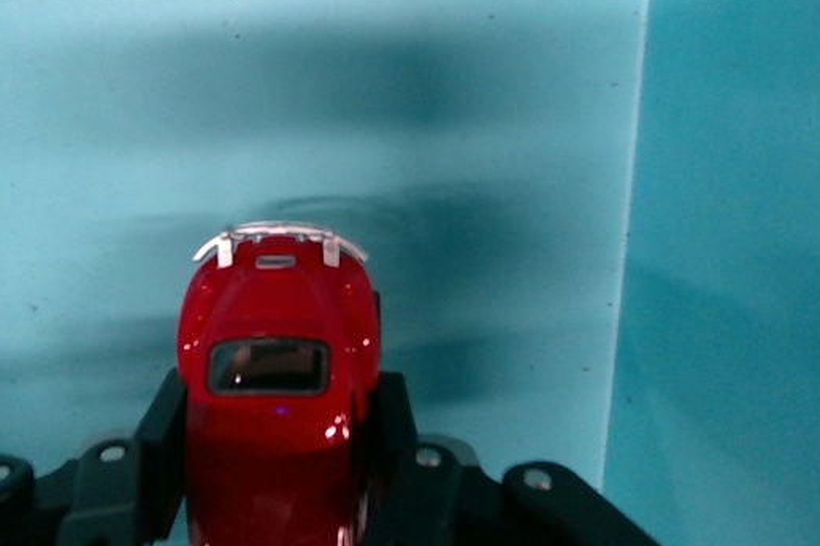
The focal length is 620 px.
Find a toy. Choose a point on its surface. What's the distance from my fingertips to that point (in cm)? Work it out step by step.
Where the fingertips would meet: pixel (290, 407), depth ~ 16.4 cm
Toy: pixel (276, 388), depth ~ 12.3 cm
Forward = object depth - fingertip depth = 12.3 - 16.4 = -4.1 cm
Right of the fingertips ~ 0.0 cm
Down from the fingertips ~ -1.9 cm
Total distance = sqrt(forward**2 + right**2 + down**2) = sqrt((-4.1)**2 + 0.0**2 + (-1.9)**2) = 4.5 cm
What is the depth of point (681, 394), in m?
0.173
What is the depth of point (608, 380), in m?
0.207
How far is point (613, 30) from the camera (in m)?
0.174
